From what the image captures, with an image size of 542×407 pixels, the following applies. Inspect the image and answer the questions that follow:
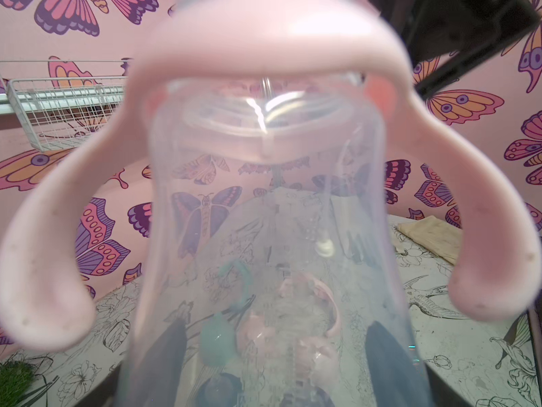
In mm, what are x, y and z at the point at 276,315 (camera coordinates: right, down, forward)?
(4, 76, 168)

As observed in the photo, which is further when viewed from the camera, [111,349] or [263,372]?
[111,349]

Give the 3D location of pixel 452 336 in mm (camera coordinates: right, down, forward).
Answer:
(290, 198, 360)

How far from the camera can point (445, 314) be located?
1.296 ft

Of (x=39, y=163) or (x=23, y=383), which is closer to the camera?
(x=23, y=383)

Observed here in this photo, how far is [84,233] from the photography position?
0.511 m

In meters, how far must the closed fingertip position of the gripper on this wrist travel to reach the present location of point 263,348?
0.023

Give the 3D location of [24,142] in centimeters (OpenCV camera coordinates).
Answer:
(-45.6, -10.6, 42.8)

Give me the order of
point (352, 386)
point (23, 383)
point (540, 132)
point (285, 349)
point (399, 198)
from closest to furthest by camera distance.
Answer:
1. point (352, 386)
2. point (285, 349)
3. point (23, 383)
4. point (540, 132)
5. point (399, 198)

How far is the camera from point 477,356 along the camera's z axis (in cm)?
33.2

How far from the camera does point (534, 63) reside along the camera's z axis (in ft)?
1.427

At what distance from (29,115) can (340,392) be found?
2.026 feet

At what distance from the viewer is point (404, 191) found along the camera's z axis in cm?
67.7

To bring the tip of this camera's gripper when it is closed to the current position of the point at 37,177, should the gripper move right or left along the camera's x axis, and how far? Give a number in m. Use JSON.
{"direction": "left", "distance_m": 0.452}

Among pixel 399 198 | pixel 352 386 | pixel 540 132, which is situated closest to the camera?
pixel 352 386

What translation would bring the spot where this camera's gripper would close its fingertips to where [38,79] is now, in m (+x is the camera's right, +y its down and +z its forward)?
(-0.449, -0.274, 0.348)

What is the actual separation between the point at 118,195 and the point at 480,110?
0.862 meters

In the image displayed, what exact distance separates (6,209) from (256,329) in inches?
21.36

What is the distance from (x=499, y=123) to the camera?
1.621 ft

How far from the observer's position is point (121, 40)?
54.2 cm

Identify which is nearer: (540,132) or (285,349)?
(285,349)

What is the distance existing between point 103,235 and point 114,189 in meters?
0.103

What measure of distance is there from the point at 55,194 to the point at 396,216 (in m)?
0.771

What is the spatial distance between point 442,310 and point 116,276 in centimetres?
70.7

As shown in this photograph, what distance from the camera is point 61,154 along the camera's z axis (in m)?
0.470

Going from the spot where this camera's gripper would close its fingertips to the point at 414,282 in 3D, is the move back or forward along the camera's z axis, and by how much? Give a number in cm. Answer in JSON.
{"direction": "forward", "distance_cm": 36.7}

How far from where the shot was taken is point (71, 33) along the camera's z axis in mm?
474
